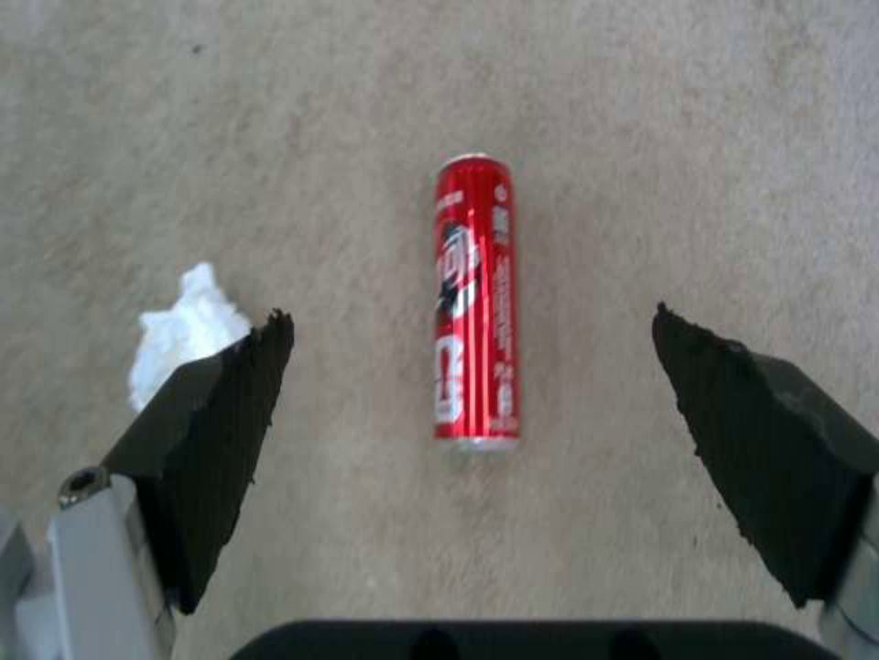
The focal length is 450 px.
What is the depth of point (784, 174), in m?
0.292
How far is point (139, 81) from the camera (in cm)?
38.9
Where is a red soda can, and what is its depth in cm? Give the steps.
Location: (473, 298)
Opposite edges: (438, 299), (515, 299)
Apparent span = 515 - 438 = 77 px
Actual span ≈ 5.1 cm
Distance = focal length × actual span / apparent span = 450 × 5.1 / 77 = 29.8 cm
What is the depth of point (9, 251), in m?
0.387
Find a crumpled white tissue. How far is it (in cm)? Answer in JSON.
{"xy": [188, 324], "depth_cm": 33.4}
